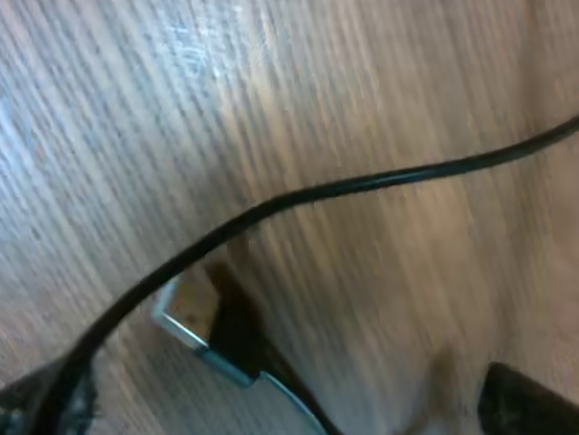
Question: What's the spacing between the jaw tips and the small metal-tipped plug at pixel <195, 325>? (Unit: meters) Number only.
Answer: 0.024

